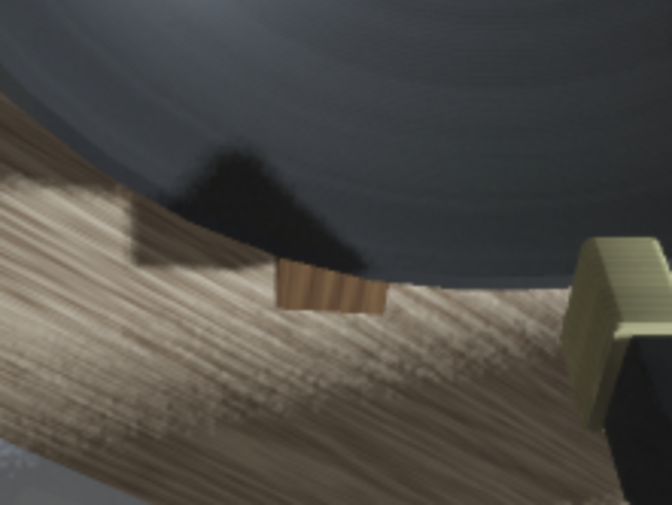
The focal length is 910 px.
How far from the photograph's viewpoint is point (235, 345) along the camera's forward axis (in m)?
0.22

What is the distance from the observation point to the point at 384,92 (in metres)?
0.15

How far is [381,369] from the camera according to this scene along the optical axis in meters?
0.23

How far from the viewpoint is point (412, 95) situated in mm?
153

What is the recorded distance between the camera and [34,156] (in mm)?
183

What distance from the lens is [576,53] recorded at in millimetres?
154
